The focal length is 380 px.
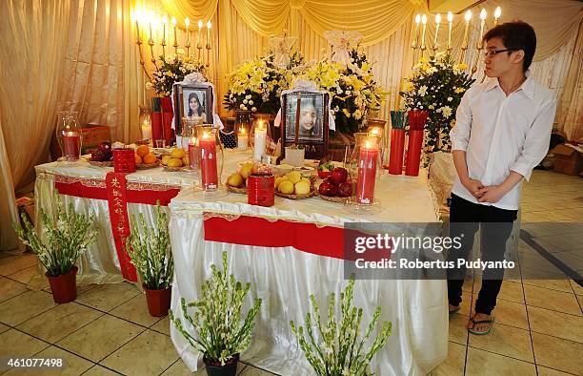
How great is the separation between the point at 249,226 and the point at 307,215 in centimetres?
27

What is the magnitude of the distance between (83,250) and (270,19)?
17.8 feet

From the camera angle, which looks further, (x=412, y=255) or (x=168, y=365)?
(x=168, y=365)

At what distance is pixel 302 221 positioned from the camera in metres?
1.52

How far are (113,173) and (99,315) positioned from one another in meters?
0.83

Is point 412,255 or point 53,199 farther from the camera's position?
point 53,199

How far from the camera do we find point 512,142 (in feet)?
5.99

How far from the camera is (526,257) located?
10.9ft

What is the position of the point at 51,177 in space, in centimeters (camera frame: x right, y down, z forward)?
(-144, -7, 226)

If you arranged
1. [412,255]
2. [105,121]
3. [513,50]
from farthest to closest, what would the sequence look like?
[105,121] > [513,50] > [412,255]

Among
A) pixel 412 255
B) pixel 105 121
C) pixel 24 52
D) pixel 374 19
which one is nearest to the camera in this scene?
pixel 412 255

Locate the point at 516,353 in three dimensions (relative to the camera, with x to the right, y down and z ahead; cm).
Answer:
(120, 88, 200)

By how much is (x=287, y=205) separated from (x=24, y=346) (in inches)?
60.9

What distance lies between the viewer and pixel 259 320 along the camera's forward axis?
6.03 ft

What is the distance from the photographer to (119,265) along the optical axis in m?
2.48

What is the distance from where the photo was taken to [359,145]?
1.78 metres

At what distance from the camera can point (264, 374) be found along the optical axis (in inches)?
68.7

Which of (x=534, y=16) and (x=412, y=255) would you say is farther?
(x=534, y=16)

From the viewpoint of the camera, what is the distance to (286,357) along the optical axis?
1.80 m

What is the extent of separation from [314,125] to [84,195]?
1444 mm

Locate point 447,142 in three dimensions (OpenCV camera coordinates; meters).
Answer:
(1.20, -0.35, 2.88)

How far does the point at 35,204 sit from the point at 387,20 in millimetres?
6304

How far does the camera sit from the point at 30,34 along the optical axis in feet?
9.74
